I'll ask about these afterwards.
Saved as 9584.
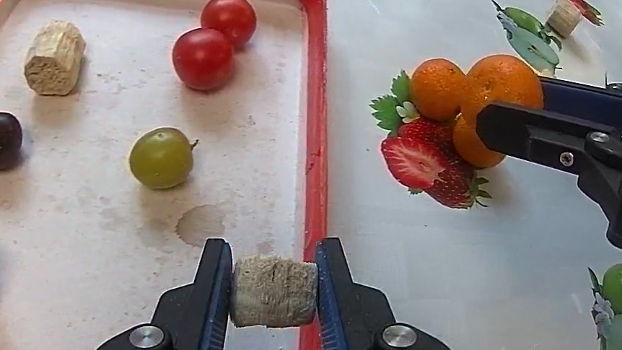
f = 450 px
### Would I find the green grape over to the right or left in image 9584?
left

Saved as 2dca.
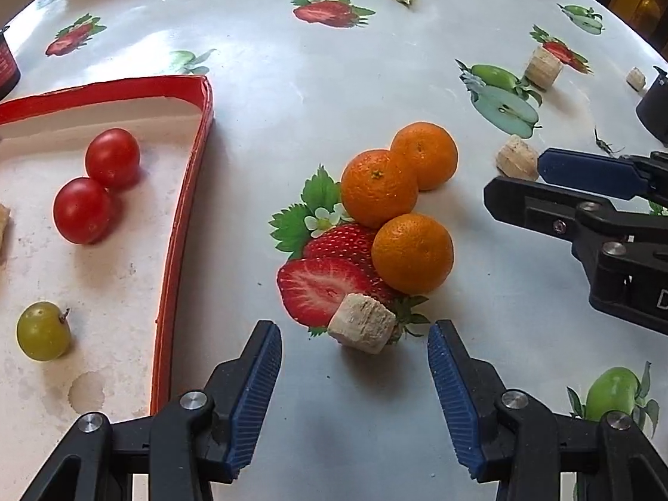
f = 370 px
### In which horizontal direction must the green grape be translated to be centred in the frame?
right

